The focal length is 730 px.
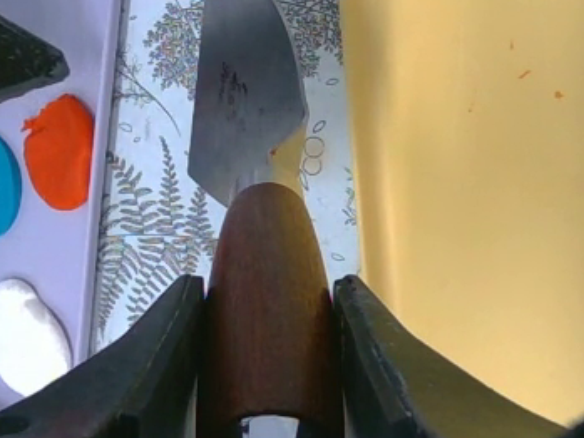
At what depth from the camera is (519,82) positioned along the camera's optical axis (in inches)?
10.44

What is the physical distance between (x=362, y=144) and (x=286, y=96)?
2.95 inches

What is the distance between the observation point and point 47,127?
0.370 metres

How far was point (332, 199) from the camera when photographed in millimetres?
308

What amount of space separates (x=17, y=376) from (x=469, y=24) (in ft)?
1.013

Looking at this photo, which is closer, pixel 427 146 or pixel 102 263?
pixel 427 146

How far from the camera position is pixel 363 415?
8.5 cm

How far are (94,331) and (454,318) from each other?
195 millimetres

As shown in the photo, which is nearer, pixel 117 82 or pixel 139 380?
pixel 139 380

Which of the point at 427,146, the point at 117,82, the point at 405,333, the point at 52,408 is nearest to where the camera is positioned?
the point at 52,408

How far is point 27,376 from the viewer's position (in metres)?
0.405

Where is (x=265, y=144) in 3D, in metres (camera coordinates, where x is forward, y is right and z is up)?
(0.232, -0.009, 0.024)

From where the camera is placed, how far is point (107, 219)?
369mm

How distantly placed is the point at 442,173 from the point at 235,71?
3.72 inches

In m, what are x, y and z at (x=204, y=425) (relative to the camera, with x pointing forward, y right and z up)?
(0.112, -0.013, -0.032)

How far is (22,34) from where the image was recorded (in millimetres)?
311

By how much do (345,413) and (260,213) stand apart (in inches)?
2.41

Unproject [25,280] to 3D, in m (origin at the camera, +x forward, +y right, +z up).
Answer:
(0.401, -0.149, -0.034)

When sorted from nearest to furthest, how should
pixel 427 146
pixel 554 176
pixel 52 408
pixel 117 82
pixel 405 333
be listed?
pixel 52 408, pixel 405 333, pixel 554 176, pixel 427 146, pixel 117 82

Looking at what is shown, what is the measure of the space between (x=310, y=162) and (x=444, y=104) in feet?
0.209

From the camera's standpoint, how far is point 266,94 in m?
0.229

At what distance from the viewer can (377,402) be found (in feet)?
0.281

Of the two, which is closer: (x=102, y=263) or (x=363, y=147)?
(x=363, y=147)
